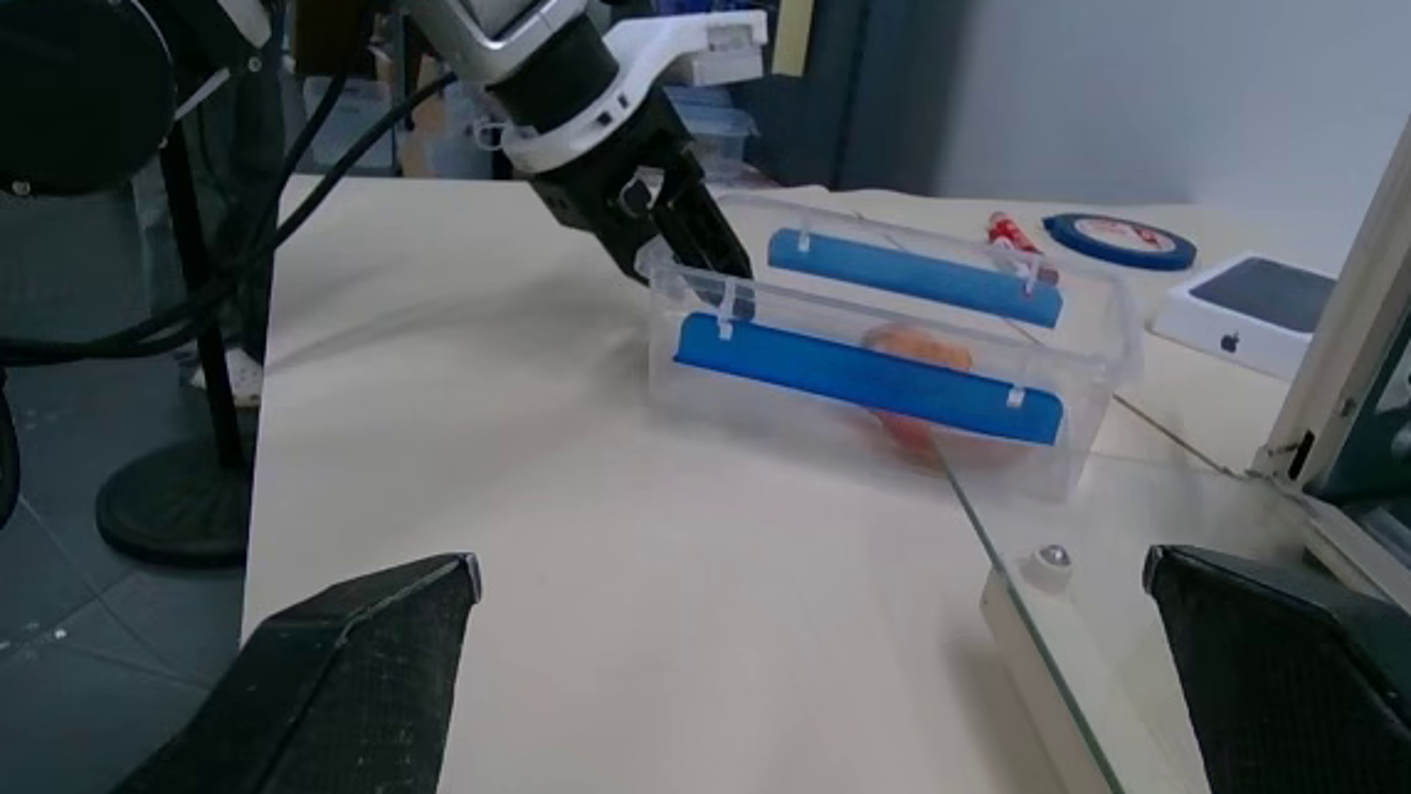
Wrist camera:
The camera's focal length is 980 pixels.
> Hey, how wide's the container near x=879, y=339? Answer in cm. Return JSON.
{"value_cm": 17.5}
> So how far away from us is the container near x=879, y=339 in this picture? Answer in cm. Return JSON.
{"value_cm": 36.3}
